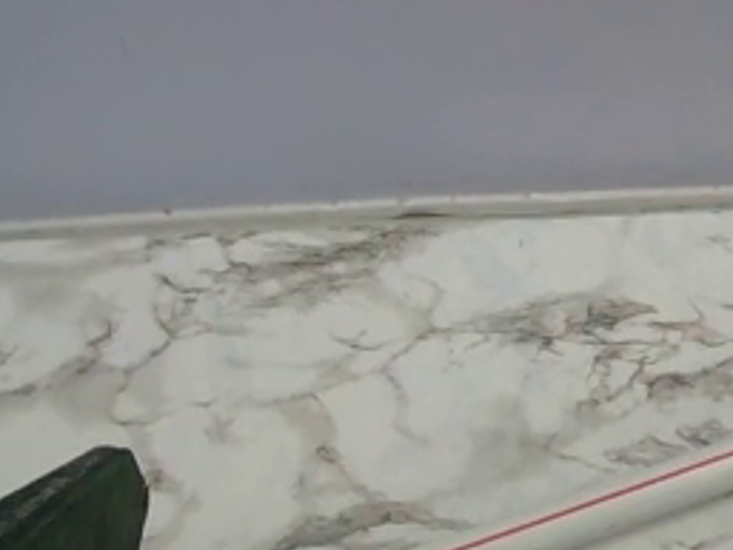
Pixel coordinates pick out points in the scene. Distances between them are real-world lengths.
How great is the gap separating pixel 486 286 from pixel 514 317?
2.8 centimetres

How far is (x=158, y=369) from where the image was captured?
2.091 feet

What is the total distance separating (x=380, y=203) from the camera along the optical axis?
27.30 inches

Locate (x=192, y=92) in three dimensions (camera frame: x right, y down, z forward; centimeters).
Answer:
(-9.4, -10.0, 63.8)

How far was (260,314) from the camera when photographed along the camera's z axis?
65.3 centimetres

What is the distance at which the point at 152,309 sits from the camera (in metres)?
0.66

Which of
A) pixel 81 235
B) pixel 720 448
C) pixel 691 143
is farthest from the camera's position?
pixel 81 235

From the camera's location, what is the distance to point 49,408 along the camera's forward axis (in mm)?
628

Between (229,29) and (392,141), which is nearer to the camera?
(229,29)

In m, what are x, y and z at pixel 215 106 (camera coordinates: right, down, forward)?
(-0.082, -0.093, 0.645)

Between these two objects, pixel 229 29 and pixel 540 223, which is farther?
pixel 540 223

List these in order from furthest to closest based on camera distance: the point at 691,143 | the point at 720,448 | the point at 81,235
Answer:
the point at 81,235, the point at 691,143, the point at 720,448

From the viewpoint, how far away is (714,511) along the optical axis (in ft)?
1.80

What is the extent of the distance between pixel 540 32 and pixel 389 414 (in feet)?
0.72

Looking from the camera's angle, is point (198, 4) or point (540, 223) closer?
point (198, 4)

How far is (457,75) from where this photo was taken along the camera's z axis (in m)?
0.62

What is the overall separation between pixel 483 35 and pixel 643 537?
27.4 cm

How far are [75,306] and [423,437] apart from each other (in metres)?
0.22

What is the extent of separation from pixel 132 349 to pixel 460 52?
0.808 ft

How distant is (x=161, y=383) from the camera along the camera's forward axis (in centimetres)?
63.0

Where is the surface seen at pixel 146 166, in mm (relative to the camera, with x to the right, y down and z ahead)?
(-127, -63, 684)

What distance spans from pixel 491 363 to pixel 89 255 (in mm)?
252

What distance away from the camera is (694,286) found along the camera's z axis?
636 millimetres
